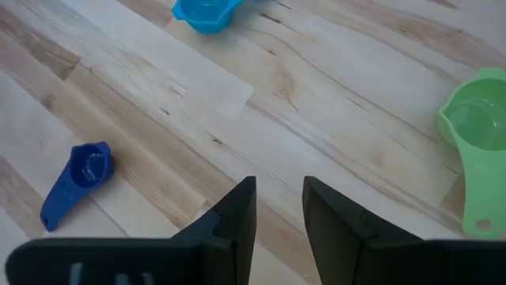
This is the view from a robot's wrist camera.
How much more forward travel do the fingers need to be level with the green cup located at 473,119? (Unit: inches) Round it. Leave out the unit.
5
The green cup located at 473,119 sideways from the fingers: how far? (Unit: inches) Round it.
right by 7
